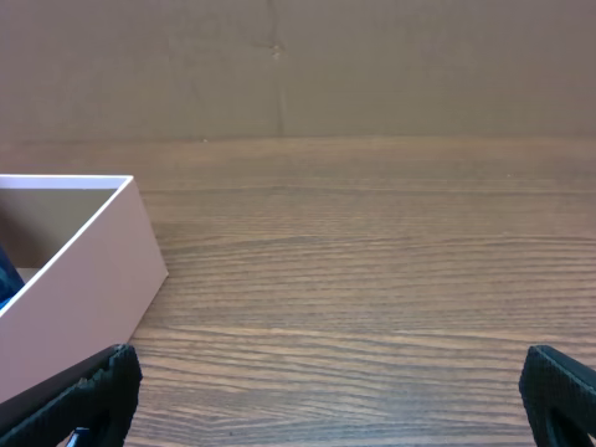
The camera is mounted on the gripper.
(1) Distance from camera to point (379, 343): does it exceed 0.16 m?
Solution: Yes.
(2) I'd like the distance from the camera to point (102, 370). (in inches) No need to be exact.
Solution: 3 in.
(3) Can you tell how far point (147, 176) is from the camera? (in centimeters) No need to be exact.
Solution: 56 cm.
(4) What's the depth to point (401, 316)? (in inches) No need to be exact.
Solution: 13 in.
